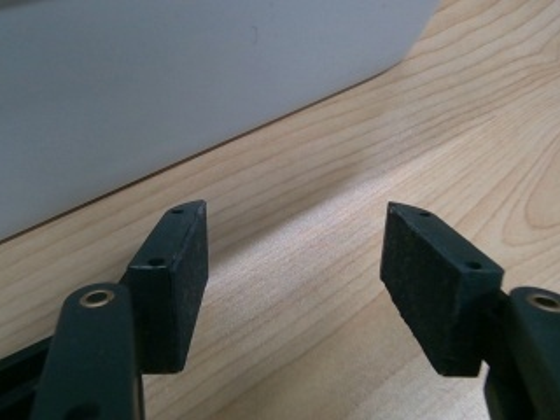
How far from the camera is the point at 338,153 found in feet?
0.508

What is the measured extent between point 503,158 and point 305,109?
0.086 m

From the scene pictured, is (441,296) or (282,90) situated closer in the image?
(441,296)

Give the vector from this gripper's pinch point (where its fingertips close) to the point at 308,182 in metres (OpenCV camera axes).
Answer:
(0.007, -0.018, 0.031)

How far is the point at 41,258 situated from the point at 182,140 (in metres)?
0.059

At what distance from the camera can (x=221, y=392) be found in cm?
10.5

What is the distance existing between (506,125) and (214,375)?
16.4cm

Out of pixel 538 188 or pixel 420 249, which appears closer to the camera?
pixel 420 249

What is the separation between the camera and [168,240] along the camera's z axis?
7.8 cm

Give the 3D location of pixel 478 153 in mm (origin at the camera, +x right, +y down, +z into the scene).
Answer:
(84, -24, 165)

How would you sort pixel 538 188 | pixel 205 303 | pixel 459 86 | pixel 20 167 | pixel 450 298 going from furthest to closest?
pixel 459 86 → pixel 538 188 → pixel 205 303 → pixel 20 167 → pixel 450 298

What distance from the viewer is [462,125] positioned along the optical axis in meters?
0.173

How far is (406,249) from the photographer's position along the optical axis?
0.292 ft

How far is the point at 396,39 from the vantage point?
15.8 centimetres

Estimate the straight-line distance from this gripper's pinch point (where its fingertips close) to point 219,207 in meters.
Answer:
0.033

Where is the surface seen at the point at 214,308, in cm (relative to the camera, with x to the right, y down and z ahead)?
(-2.0, 3.1, 11.6)

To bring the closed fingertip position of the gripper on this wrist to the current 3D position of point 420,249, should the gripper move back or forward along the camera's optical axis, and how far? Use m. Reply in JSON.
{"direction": "back", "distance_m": 0.031}

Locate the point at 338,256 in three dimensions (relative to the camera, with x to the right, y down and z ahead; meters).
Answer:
(0.020, 0.016, 0.131)

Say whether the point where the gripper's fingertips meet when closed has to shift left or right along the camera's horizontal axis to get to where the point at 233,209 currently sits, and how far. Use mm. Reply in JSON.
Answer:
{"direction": "left", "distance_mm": 20}

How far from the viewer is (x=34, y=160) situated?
9.4 cm

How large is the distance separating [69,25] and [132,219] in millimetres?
69

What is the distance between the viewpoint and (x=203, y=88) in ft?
0.364

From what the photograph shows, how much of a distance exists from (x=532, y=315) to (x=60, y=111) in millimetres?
103

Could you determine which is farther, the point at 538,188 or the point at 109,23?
the point at 538,188

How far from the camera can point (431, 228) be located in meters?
0.086

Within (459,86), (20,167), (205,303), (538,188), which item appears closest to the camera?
(20,167)
